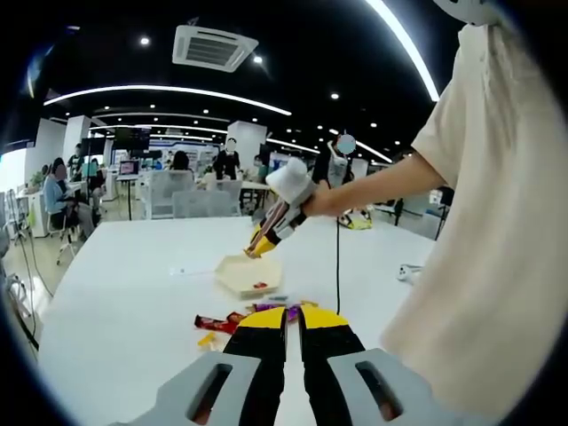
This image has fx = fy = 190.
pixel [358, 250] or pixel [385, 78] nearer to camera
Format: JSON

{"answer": "pixel [358, 250]"}

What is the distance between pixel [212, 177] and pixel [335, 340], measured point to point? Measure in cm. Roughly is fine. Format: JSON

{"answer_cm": 253}

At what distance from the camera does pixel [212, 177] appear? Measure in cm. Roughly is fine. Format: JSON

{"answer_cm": 230}

